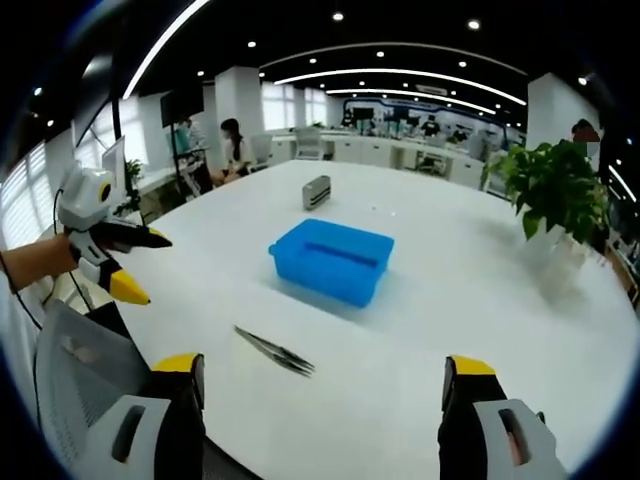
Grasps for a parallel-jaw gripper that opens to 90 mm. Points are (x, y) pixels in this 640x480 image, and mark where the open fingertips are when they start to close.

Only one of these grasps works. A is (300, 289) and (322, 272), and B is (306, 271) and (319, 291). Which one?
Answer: A

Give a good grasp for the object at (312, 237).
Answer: [[368, 270], [398, 273]]

